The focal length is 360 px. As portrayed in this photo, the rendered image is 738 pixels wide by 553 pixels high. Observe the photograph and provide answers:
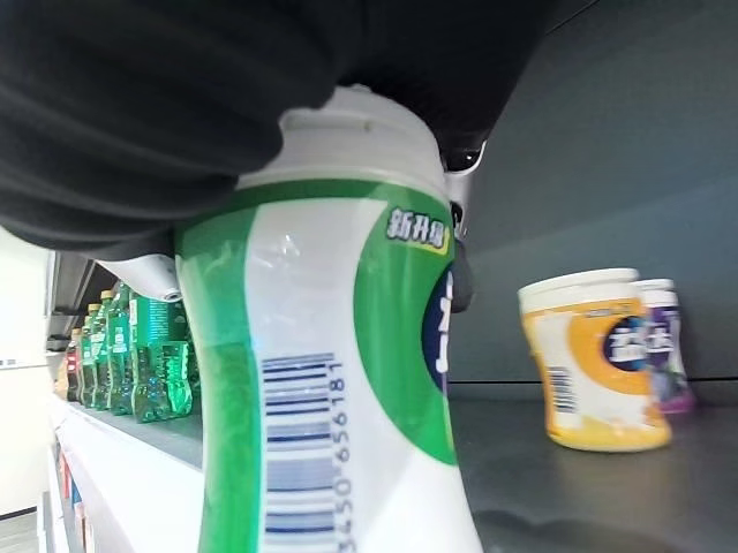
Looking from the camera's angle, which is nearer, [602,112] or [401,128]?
[401,128]

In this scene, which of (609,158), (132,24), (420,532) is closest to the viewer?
(132,24)

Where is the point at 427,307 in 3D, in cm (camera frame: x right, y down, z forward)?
(1.4, 0.2, 6.7)

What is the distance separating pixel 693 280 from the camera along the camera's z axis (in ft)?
0.92

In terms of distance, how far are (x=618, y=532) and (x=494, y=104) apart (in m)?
0.13

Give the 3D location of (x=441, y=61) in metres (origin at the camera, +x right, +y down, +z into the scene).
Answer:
(0.015, -0.039, 0.061)

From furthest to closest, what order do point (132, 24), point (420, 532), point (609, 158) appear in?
point (609, 158) > point (420, 532) > point (132, 24)

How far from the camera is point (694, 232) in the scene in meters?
0.28

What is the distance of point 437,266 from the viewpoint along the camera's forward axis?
0.07 metres

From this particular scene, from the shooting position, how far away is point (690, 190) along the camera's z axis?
11.14 inches

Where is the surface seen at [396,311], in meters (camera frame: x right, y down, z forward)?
(0.008, 0.003, 0.063)

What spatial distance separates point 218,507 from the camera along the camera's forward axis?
6.2cm

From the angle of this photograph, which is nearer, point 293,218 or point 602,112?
point 293,218

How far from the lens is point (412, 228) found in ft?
0.22

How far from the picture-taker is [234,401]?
0.203 ft

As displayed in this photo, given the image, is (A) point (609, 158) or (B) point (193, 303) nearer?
(B) point (193, 303)

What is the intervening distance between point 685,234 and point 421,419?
341 mm

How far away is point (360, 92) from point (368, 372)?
4.7 cm

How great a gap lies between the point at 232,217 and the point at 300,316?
21mm

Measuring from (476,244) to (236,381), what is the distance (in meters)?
0.41

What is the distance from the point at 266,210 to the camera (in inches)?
2.40

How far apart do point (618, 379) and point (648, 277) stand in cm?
15.3

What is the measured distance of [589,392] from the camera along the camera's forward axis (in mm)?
211
